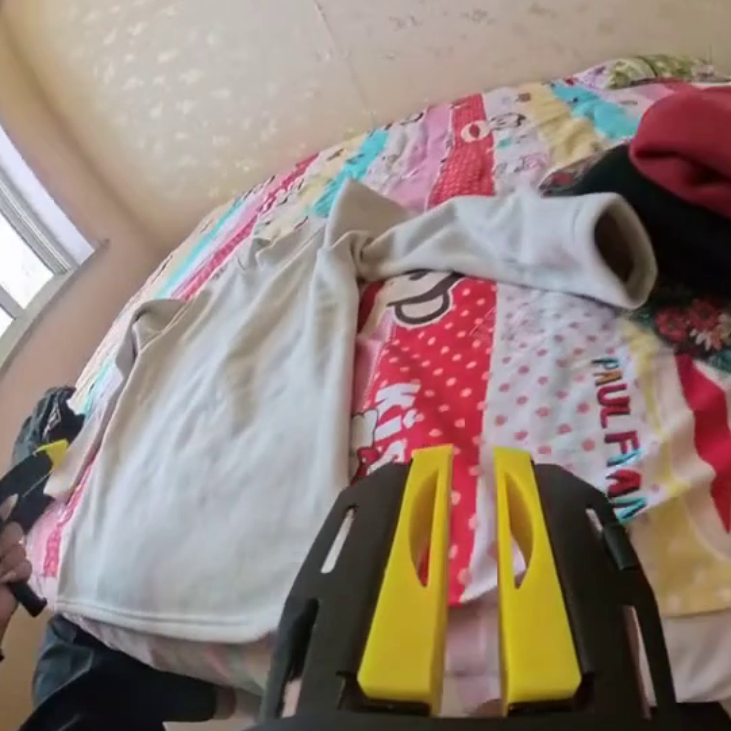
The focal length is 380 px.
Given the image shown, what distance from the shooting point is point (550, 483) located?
88 mm

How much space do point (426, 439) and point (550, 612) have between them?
0.625 feet

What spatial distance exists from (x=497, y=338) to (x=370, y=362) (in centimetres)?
11.6

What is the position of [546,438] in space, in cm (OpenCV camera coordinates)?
(11.0, 4.2, 21.1)

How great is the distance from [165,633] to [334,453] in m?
0.231

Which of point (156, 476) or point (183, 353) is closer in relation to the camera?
point (156, 476)

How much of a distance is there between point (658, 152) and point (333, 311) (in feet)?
1.107

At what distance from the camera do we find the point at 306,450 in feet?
0.994

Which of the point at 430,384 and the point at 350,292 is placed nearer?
the point at 430,384

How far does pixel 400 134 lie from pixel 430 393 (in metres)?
1.192

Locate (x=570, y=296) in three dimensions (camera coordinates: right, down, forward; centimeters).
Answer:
(17.8, -7.0, 31.1)

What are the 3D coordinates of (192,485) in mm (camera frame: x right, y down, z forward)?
(-176, 107, 352)

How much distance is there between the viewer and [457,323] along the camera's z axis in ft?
1.131

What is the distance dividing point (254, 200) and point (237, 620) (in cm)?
147.5

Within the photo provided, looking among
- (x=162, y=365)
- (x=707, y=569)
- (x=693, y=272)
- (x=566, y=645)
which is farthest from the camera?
(x=162, y=365)

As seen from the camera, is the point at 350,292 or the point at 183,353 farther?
the point at 183,353

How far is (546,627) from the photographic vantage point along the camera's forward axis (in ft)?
0.171

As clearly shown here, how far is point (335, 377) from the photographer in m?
0.347

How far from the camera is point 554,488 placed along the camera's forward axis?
0.086 meters

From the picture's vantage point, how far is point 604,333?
0.872 ft

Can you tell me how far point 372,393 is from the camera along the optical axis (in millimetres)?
313

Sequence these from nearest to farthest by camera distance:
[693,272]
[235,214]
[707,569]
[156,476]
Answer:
[707,569] → [693,272] → [156,476] → [235,214]

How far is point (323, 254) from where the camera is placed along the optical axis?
505 millimetres
